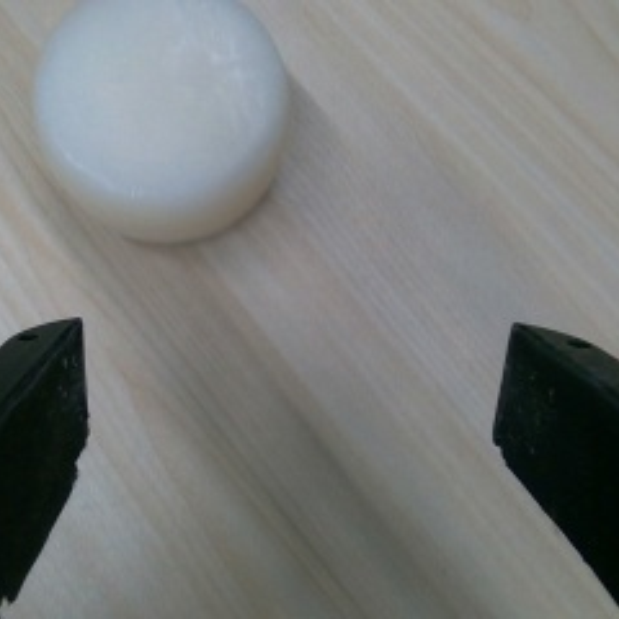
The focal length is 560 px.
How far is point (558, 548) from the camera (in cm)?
15.9
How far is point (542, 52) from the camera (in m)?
0.177
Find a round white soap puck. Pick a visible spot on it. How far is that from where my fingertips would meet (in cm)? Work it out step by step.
Where the fingertips would meet: at (280, 341), depth ≈ 11.2 cm
Round white soap puck: at (161, 117), depth ≈ 13.4 cm
Forward = object depth - fingertip depth = 13.4 - 11.2 = 2.2 cm
Right of the fingertips ≈ -2.7 cm
Down from the fingertips ≈ -5.2 cm
Total distance = √(forward² + right² + down²) = √(2.2² + (-2.7)² + (-5.2)²) = 6.3 cm
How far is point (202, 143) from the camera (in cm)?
13.4
